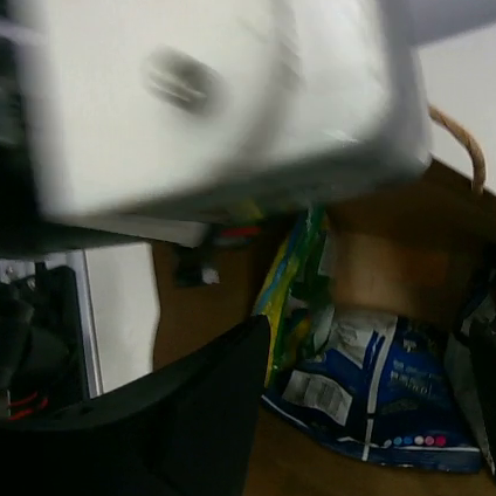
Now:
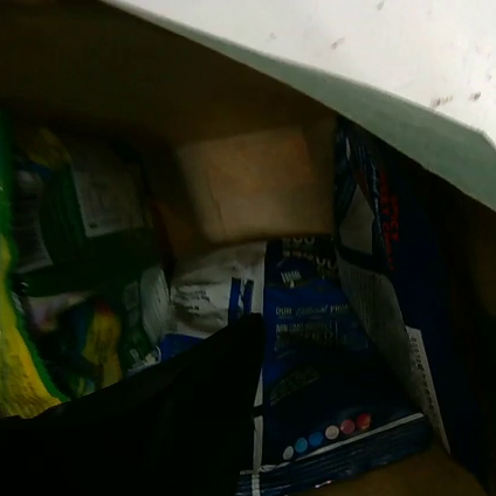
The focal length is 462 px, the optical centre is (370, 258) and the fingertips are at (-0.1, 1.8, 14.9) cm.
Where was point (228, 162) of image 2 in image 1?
[388, 255]
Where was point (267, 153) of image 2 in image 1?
[418, 260]
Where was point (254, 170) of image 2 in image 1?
[403, 267]
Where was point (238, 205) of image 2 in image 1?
[383, 285]
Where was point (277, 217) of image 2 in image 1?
[404, 302]
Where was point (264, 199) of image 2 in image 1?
[400, 288]
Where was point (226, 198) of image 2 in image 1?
[377, 278]
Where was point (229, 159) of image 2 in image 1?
[390, 254]
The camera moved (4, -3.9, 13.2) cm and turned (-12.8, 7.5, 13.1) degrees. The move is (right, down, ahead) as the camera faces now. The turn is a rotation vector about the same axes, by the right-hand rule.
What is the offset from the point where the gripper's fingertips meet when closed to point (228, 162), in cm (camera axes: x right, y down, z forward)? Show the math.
Match in image 1: (388, 255)
Lens distortion: small
Corrected for the turn = (388, 255) rotated by (12.8, -7.5, -13.1) degrees = (314, 153)
Parallax in x = 314 - 228 = 86 px
Pixels from centre = 314 - 370 = -56 px
Depth = (focal length * move right - pixels from centre * move ahead) / parallax = (462 * 4 - (-56) * 13.2) / 86 = (1848 - (-739.2)) / 86 = 2587.2 / 86 = 30.1 cm
Right of the camera = (x - centre x) * depth / focal length = (228 - 370) * 30.1 / 462 = -9.3 cm
Down from the camera = (y - centre y) * depth / focal length = (162 - 258) * 30.1 / 462 = -6.3 cm
Offset = (right, down, depth) - fingertips = (-9.3, -6.3, 30.1) - (-0.1, 1.8, 14.9) = (-9.2, -8.1, 15.2) cm
Between the fingers? no
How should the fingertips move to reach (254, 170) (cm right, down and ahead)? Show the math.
Match in image 1: (403, 267)
Lens distortion: small
Corrected for the turn = (403, 267) rotated by (12.8, -7.5, -13.1) degrees = (332, 162)
Parallax in x = 332 - 254 = 78 px
Pixels from centre = 332 - 370 = -38 px
Depth = (focal length * move right - pixels from centre * move ahead) / parallax = (462 * 4 - (-38) * 13.2) / 78 = (1848 - (-501.6)) / 78 = 2349.6 / 78 = 30.1 cm
Right of the camera = (x - centre x) * depth / focal length = (254 - 370) * 30.1 / 462 = -7.6 cm
Down from the camera = (y - centre y) * depth / focal length = (170 - 258) * 30.1 / 462 = -5.7 cm
Offset = (right, down, depth) - fingertips = (-7.6, -5.7, 30.1) - (-0.1, 1.8, 14.9) = (-7.5, -7.5, 15.2) cm
Between the fingers? no
